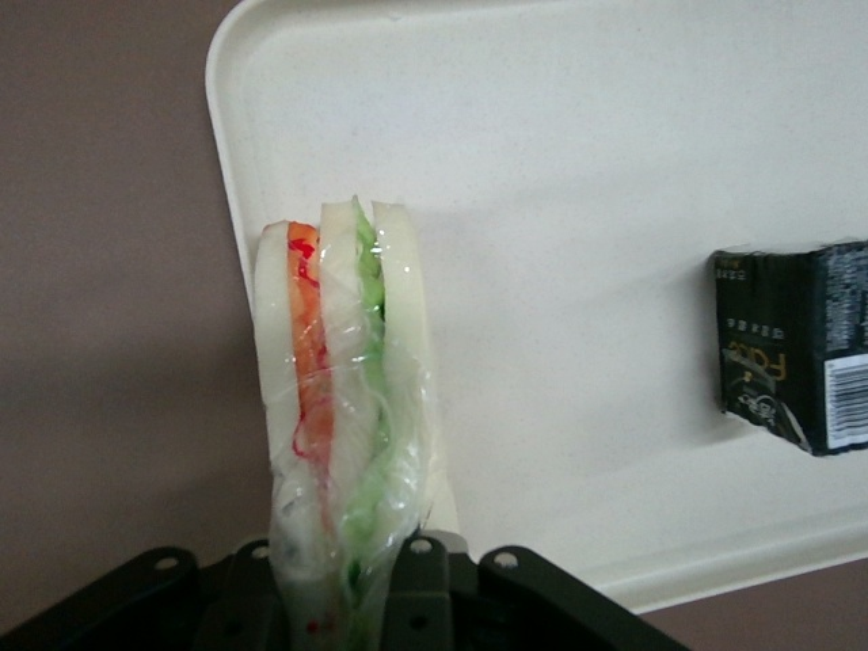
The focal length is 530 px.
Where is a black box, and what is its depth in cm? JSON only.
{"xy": [799, 346], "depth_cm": 17.9}
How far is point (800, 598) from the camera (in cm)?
25.5
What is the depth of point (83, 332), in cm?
19.8
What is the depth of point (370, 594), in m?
0.110
